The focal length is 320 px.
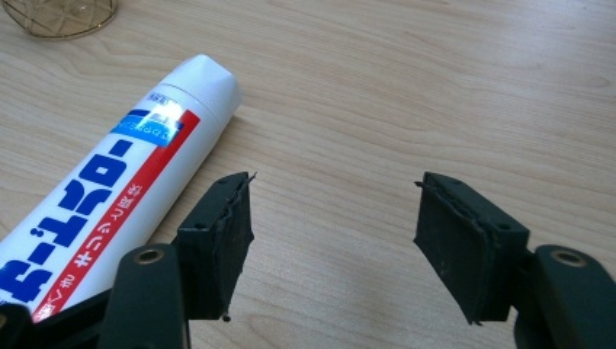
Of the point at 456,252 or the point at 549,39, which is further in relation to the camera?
the point at 549,39

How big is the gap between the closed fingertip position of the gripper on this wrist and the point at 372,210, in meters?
0.05

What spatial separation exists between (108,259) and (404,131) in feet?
0.52

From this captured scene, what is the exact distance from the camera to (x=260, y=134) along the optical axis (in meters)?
0.18

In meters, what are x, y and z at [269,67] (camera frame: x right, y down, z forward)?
(-0.026, -0.073, 0.215)

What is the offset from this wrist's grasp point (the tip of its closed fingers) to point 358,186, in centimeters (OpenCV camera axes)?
(1.7, 0.0, 5.1)

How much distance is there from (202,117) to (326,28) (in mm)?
142

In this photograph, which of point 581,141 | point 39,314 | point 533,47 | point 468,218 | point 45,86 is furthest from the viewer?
point 533,47

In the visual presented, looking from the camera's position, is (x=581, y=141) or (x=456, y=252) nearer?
(x=456, y=252)

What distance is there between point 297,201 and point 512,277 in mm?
103

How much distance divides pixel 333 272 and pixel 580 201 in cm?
13.3

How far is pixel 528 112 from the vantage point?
195 millimetres

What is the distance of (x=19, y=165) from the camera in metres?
0.17

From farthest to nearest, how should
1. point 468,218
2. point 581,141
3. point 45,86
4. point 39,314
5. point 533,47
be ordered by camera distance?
point 533,47 → point 45,86 → point 581,141 → point 39,314 → point 468,218

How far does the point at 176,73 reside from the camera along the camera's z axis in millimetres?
154

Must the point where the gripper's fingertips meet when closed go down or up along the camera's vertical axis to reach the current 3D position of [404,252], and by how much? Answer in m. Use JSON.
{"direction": "down", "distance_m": 0.029}

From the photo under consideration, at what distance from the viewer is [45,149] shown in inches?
6.86

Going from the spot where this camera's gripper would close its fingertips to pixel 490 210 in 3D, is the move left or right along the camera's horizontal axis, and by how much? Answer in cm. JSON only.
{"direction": "right", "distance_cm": 3.5}

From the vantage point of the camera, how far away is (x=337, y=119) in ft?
0.62

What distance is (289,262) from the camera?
14.1cm

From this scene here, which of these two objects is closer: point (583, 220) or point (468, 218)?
point (468, 218)

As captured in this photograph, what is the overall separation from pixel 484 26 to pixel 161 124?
249mm

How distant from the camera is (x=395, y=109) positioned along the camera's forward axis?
0.639ft

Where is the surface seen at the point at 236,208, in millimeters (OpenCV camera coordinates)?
(-18, 9, 81)

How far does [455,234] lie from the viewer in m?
0.08

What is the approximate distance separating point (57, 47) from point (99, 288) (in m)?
0.20

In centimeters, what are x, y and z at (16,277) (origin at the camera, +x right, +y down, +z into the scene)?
(-10.7, 3.8, 11.5)
